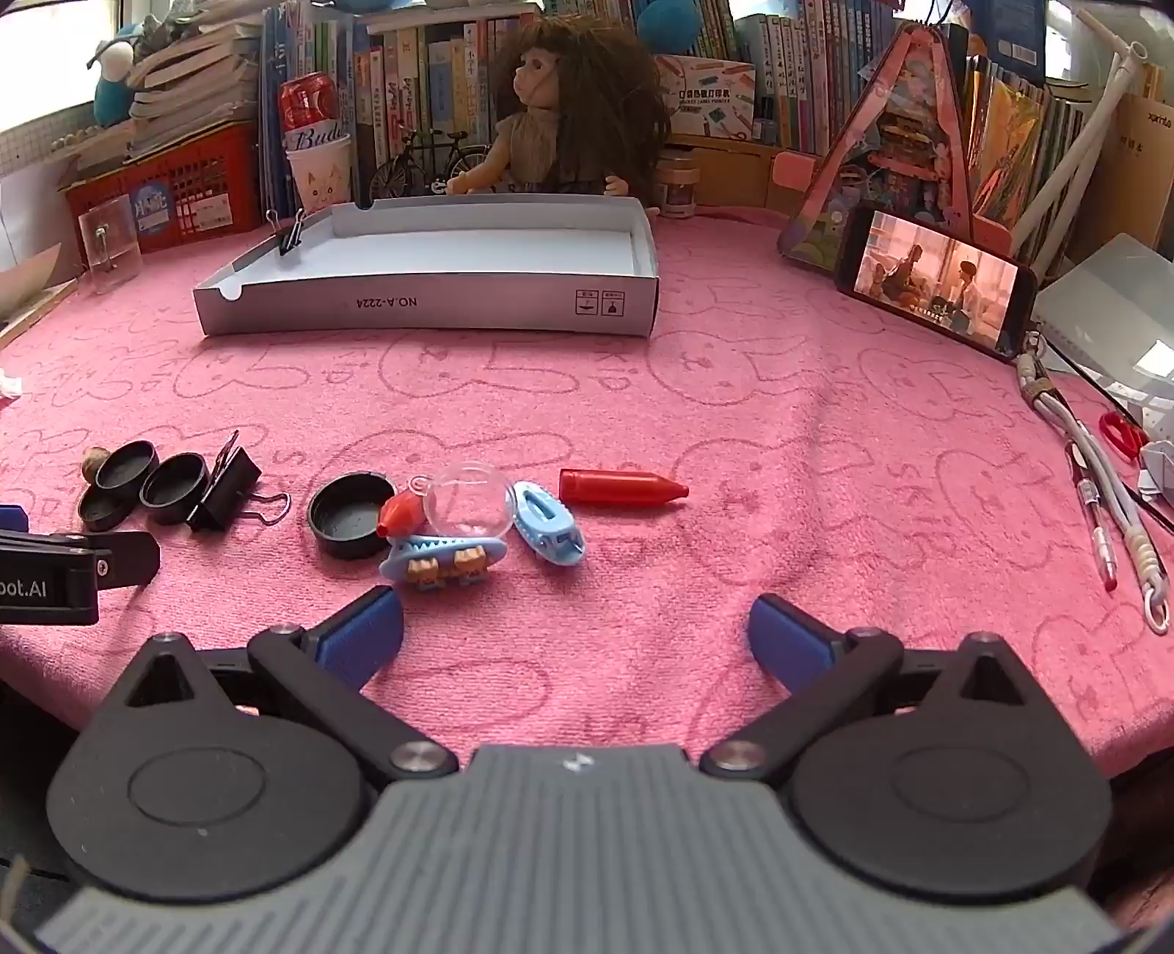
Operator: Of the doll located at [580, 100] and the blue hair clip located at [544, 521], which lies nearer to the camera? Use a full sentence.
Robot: When the doll located at [580, 100] and the blue hair clip located at [544, 521] are compared by distance to the camera, the closer is the blue hair clip.
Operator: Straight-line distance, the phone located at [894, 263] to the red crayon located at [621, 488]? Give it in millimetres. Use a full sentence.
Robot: Going straight from the phone located at [894, 263] to the red crayon located at [621, 488] covers 334 mm.
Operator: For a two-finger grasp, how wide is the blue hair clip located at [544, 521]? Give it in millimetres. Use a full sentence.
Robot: For the blue hair clip located at [544, 521], the width is 17 mm.
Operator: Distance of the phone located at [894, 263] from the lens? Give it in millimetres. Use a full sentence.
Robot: Looking through the camera, the phone located at [894, 263] is about 360 mm away.
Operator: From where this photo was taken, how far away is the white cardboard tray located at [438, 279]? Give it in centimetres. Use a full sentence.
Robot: The range from the camera to the white cardboard tray located at [438, 279] is 27.9 cm.
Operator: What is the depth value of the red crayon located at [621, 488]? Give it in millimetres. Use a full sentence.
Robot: In camera coordinates, the red crayon located at [621, 488] has a depth of 191 mm.
